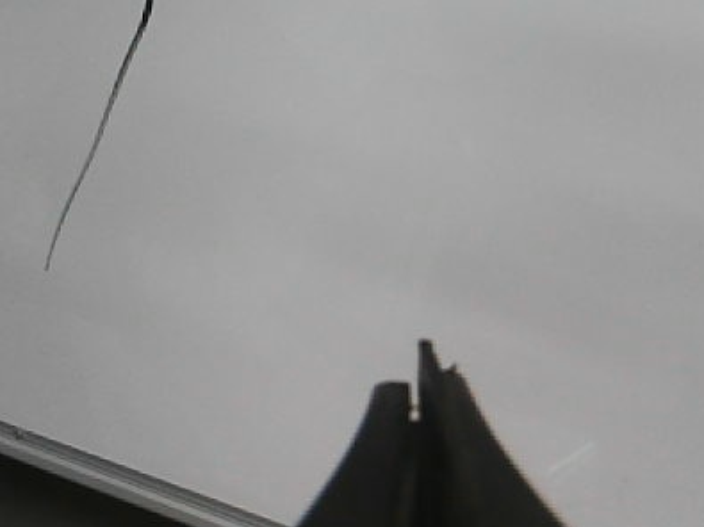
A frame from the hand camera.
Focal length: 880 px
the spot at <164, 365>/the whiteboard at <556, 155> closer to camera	whiteboard at <556, 155>
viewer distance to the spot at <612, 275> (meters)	0.343
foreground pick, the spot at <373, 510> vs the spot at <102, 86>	spot at <373, 510>
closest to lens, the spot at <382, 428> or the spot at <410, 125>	spot at <382, 428>
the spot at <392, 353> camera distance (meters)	0.396
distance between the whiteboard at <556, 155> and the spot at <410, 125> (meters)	0.063
